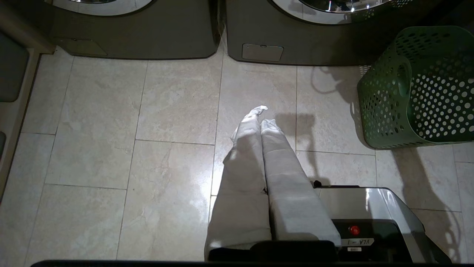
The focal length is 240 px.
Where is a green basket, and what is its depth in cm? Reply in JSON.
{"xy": [437, 109], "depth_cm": 91.2}
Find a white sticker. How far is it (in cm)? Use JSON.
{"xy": [353, 249], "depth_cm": 69.8}
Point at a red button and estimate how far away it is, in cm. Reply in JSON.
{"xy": [354, 230], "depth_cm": 70.0}
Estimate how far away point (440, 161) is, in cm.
101.1
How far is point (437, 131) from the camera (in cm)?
90.8
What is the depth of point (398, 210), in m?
0.720
